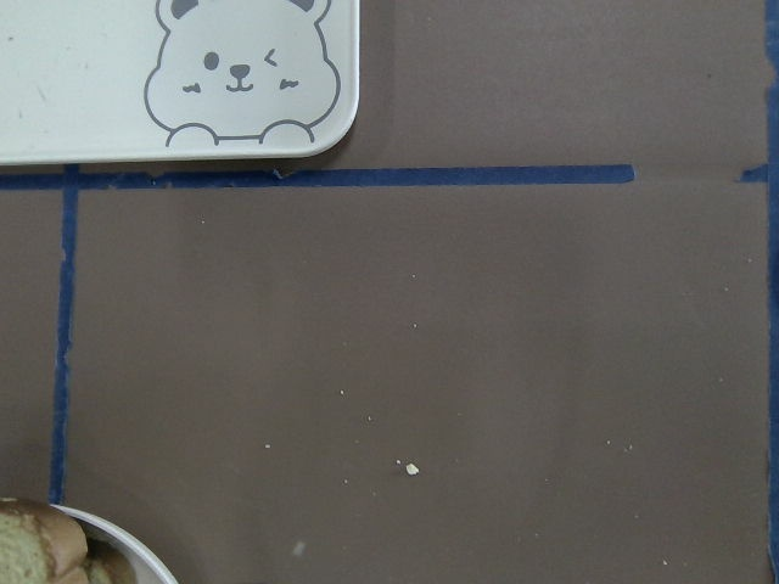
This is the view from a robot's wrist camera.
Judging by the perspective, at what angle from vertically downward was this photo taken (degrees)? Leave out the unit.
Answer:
7
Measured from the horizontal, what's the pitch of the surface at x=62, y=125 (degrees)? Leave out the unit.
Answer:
1
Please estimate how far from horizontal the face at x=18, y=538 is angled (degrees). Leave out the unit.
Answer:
13
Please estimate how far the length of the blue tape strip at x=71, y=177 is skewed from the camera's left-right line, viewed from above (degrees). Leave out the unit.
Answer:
89
